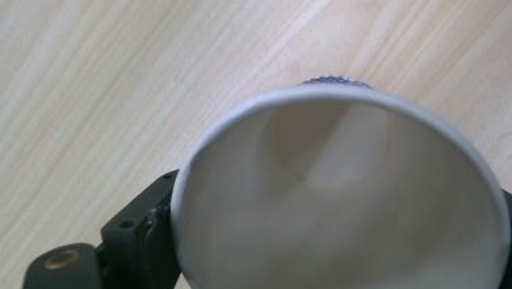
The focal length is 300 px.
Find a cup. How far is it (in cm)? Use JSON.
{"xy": [308, 190], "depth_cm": 12.9}
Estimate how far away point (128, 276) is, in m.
0.061
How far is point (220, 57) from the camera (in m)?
0.161
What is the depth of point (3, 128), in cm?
17.5
